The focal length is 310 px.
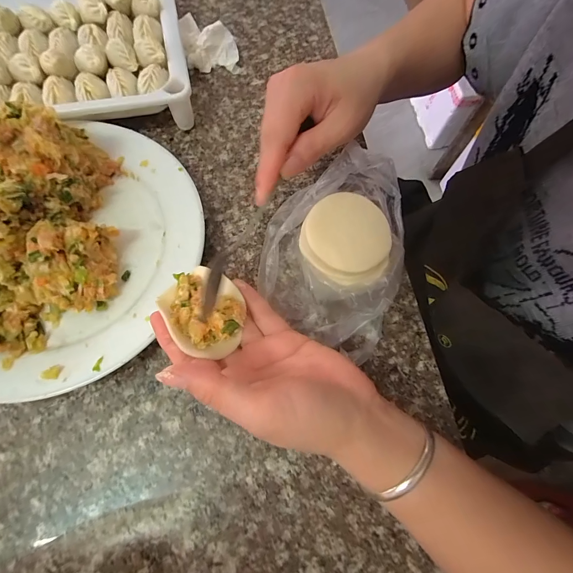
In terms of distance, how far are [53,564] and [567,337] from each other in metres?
0.373

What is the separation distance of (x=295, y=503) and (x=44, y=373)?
0.660 ft

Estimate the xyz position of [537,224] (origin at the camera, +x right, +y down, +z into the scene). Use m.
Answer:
(0.192, -0.047, 0.237)

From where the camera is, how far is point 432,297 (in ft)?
1.112

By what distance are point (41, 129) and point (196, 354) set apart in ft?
0.669

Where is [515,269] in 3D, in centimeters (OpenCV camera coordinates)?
(18.5, -1.4, 25.1)

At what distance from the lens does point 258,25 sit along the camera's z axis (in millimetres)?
391

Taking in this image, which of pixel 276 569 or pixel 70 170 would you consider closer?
pixel 276 569

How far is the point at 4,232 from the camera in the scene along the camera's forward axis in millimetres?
223

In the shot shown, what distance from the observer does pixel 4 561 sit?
8.07 inches

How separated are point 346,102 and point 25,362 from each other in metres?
0.294

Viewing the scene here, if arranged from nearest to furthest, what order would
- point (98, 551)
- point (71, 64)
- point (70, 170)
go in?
point (98, 551)
point (70, 170)
point (71, 64)

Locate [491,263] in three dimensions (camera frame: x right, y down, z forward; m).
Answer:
(0.181, -0.020, 0.273)

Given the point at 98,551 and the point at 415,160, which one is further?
the point at 415,160

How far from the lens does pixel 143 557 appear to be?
208 mm

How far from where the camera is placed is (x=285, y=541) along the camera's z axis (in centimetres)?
21.4

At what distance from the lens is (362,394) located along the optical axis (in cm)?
18.3

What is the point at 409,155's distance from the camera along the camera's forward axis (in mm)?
1281

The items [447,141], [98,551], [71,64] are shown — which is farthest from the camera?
[447,141]

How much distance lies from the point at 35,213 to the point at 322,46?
36.6 cm

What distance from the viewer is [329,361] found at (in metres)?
0.201

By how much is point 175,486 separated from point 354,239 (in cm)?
22.4

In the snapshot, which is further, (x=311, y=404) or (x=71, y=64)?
(x=71, y=64)
